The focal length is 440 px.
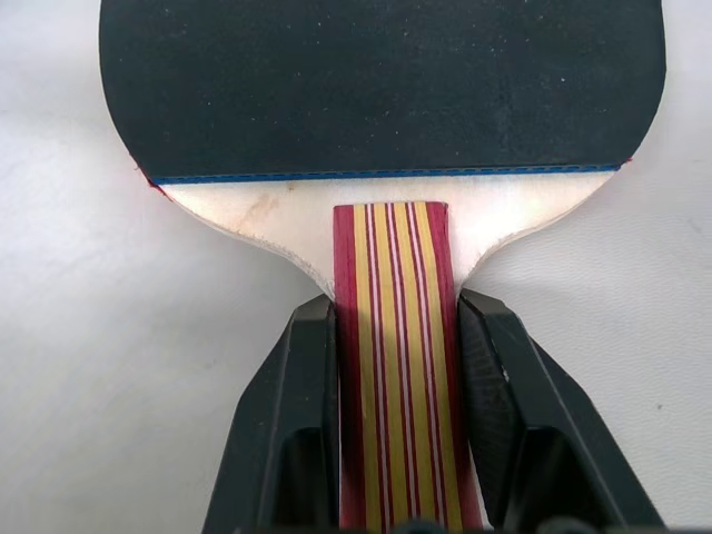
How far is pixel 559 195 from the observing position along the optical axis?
0.334 feet

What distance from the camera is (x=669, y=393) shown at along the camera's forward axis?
0.104 m

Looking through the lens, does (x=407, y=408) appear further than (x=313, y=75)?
No

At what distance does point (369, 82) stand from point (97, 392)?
9.6 centimetres

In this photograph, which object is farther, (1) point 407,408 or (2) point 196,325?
(2) point 196,325

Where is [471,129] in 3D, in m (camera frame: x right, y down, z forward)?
(0.028, -0.032, 0.103)

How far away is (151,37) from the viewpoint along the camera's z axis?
10.4cm

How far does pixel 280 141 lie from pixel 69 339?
6.9 centimetres

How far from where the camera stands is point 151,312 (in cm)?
10.6

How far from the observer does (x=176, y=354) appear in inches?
4.07

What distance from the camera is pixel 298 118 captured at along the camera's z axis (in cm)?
10.3

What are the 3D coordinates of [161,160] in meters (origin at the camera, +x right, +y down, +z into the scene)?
(-0.043, -0.024, 0.099)

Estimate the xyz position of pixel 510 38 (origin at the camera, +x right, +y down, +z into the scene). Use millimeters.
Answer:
(39, -57, 108)

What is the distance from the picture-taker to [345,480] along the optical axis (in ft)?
0.251

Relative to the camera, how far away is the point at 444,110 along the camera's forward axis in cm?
10.4

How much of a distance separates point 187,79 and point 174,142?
1.6 centimetres

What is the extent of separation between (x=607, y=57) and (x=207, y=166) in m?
0.101

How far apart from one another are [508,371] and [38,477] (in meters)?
0.101

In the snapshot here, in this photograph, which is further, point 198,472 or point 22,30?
point 22,30

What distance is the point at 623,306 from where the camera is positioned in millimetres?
110

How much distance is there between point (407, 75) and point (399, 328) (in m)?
0.062
